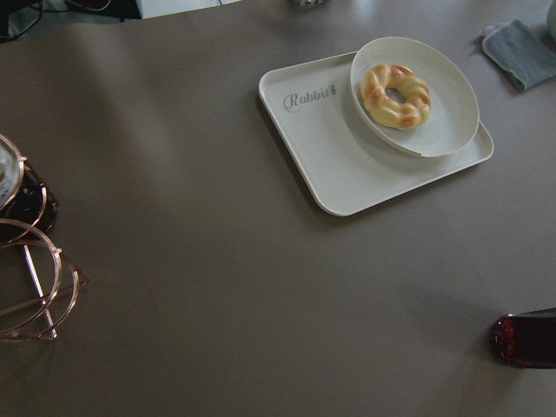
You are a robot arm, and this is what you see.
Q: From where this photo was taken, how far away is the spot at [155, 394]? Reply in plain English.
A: From the viewpoint of this photo, the spot at [155, 394] is 38.0cm away.
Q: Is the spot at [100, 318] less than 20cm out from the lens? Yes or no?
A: no
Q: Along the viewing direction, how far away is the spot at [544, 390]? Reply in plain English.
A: From the lens, the spot at [544, 390] is about 47.2cm away.
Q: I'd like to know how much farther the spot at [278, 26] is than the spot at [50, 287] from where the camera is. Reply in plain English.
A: In this image, the spot at [278, 26] is behind the spot at [50, 287] by roughly 19.2cm.
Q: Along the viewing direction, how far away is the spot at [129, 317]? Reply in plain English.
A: The depth of the spot at [129, 317] is 39.8cm.
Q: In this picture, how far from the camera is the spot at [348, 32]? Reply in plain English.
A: In camera coordinates, the spot at [348, 32] has a depth of 61.0cm.
